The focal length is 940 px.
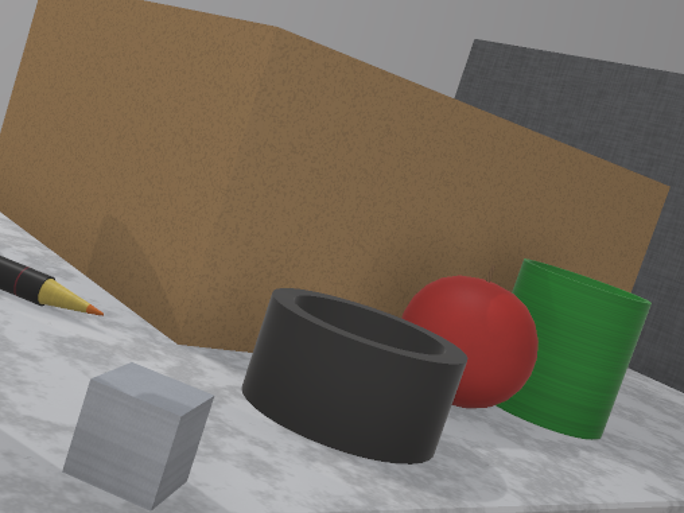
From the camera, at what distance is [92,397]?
0.292 meters

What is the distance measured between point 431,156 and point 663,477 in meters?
0.228

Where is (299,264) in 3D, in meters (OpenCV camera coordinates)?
(-0.024, 0.004, 0.522)

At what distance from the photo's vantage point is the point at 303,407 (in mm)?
409

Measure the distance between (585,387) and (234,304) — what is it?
0.726 ft

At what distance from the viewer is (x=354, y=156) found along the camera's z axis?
524mm

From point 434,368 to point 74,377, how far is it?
153 mm

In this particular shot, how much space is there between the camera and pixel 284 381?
414 millimetres

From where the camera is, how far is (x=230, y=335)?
1.660ft

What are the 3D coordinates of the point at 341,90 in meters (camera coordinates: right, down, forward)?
(0.000, -0.089, 0.503)

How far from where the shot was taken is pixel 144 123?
543 millimetres

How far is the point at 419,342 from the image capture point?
475 millimetres

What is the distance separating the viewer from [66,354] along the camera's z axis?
40.9 centimetres

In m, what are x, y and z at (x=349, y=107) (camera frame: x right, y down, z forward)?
(0.004, -0.081, 0.510)

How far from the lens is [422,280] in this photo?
0.590 meters

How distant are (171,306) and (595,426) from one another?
27.2cm
